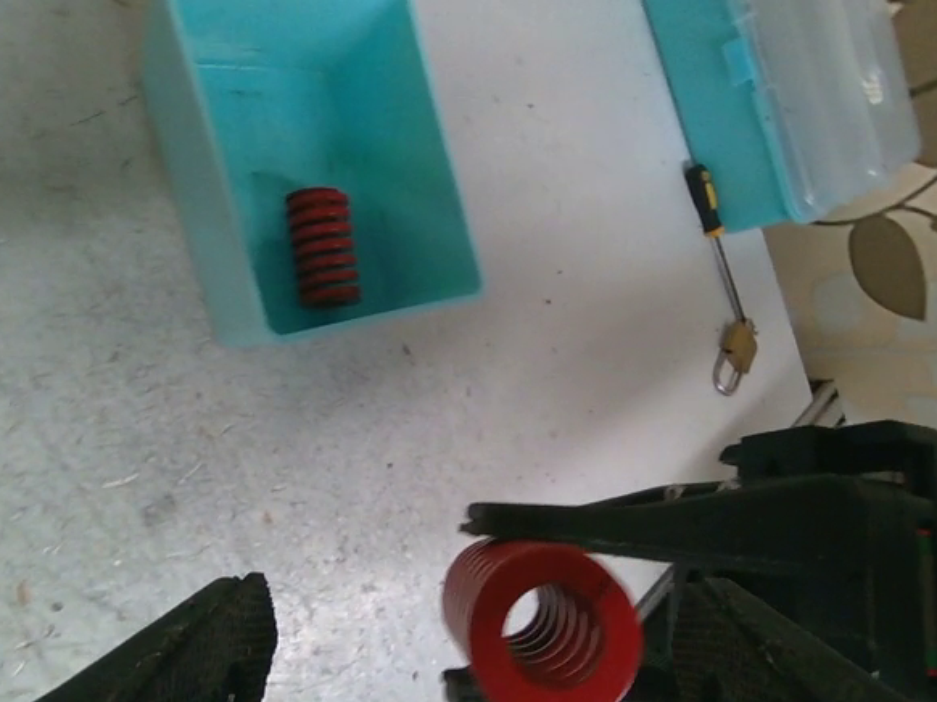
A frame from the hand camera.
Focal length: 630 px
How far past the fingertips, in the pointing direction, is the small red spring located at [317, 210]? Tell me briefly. 22.2 cm.
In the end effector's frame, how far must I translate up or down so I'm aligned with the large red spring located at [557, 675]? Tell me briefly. Move 2.5 cm down.
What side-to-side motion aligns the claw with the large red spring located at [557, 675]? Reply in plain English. Roughly 1.4 cm to the right for the large red spring located at [557, 675].
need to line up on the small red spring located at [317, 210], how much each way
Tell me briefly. Adjust 7.6 cm to the left and 2.4 cm up.
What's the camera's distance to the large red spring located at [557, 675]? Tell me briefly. Roughly 11.5 cm from the viewpoint.
